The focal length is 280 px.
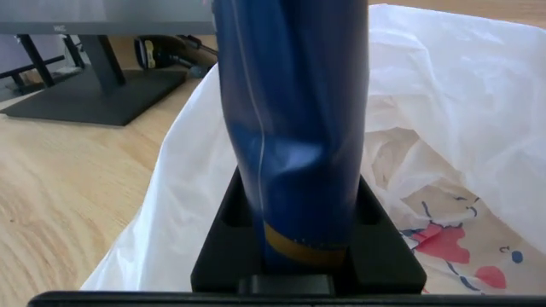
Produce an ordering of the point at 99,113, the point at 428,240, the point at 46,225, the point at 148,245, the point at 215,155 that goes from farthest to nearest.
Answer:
the point at 99,113, the point at 46,225, the point at 428,240, the point at 215,155, the point at 148,245

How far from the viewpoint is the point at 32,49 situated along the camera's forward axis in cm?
78.5

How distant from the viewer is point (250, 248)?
0.237ft

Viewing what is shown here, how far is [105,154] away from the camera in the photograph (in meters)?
0.328

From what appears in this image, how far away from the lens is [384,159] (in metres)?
0.248

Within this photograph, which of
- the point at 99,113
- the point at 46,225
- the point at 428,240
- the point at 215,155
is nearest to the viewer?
the point at 215,155

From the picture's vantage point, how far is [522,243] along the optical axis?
18.3cm

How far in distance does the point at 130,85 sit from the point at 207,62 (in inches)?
5.55

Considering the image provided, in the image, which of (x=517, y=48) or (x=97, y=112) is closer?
(x=517, y=48)

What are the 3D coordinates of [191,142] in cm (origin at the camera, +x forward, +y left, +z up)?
(14.5, 4.2, 0.6)

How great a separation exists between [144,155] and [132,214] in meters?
0.093

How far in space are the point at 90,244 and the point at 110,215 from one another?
0.100 ft

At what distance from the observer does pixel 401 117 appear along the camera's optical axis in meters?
0.209

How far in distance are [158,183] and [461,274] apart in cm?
19.3

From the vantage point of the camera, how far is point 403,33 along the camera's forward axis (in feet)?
0.554

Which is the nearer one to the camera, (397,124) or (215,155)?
(215,155)

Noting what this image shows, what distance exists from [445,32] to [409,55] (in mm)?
21

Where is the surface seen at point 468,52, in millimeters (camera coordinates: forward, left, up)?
(157, -111, 58)

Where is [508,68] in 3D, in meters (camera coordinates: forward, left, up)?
(0.150, -0.129, 0.047)

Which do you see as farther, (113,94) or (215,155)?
(113,94)

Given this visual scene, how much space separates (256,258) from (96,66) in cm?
51.5

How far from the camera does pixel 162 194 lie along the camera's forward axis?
0.126 m

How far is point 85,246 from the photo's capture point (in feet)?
0.724
